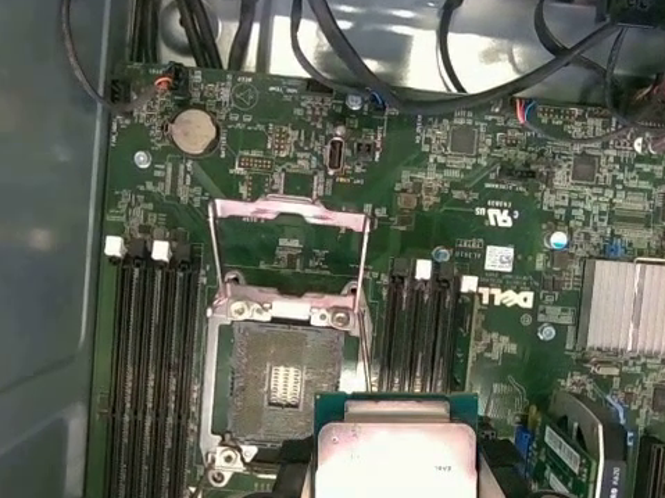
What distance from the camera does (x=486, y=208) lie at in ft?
0.835

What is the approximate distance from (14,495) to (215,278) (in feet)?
0.378

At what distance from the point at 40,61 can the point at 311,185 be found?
0.116 metres

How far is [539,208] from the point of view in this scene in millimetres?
253

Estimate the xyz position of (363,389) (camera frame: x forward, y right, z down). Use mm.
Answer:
(260, 15, 66)

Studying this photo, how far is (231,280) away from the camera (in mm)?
258

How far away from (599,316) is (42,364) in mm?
240

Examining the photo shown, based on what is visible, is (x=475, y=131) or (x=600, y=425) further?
(x=475, y=131)

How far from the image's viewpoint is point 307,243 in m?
0.258

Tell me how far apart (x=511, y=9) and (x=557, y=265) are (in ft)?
0.419

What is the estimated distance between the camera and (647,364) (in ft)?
0.833

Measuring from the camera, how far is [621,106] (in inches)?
9.67

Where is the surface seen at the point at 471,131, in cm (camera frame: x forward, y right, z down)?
(25.3, 6.5, -5.5)

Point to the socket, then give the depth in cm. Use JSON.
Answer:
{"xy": [281, 383], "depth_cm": 25.8}

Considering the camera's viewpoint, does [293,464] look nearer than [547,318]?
Yes

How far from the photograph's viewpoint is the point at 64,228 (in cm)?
23.3

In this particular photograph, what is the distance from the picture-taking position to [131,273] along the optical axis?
0.258 m
